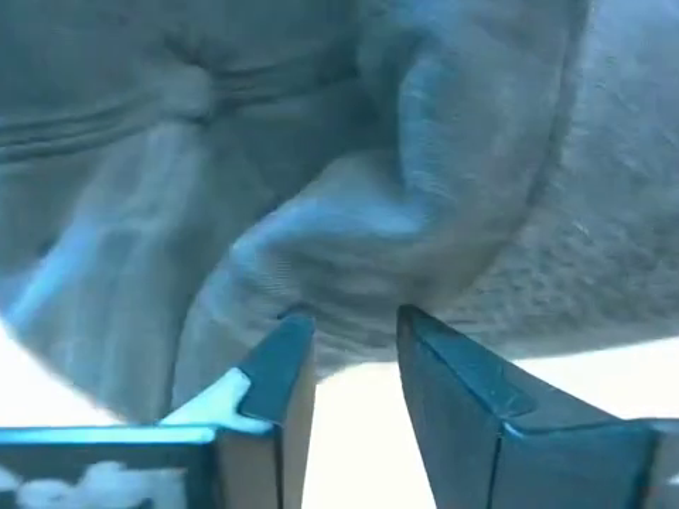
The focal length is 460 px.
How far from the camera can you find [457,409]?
0.241ft

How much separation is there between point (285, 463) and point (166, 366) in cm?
10.2

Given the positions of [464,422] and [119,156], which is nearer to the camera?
[464,422]

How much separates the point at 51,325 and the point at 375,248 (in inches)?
4.75

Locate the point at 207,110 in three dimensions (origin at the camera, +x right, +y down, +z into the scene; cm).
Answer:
(-4.6, -5.0, 15.9)

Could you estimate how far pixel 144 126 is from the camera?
166mm

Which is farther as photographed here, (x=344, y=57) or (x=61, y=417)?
(x=61, y=417)

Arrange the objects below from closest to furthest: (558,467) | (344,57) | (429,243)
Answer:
(558,467)
(429,243)
(344,57)

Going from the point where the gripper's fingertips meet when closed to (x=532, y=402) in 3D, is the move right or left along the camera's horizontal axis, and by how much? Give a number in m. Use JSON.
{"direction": "right", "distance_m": 0.021}

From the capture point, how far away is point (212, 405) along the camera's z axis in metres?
0.061

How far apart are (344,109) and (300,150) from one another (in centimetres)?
1.9

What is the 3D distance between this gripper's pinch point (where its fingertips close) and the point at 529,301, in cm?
4.1

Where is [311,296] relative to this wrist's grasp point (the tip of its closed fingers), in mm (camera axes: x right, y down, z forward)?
(-13, -8, 4)

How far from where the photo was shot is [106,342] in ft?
0.497

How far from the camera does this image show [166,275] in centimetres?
15.2

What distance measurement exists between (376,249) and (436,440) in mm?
42

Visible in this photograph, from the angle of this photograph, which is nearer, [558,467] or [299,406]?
[558,467]

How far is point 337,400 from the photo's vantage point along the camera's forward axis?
15.3cm

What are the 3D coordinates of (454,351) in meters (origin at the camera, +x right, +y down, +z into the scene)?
(0.020, 0.017, 0.082)

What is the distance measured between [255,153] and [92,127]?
66 millimetres

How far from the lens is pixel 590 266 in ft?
0.357

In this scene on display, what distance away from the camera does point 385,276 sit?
0.108 metres

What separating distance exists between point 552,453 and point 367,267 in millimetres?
62

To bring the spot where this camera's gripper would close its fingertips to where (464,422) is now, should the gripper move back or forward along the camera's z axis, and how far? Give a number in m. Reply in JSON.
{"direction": "back", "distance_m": 0.038}

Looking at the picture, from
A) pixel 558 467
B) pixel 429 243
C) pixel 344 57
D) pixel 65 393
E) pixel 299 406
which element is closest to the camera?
pixel 558 467

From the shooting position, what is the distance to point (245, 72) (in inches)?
5.97

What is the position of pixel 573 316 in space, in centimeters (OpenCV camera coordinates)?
(5.7, 1.5, 11.4)
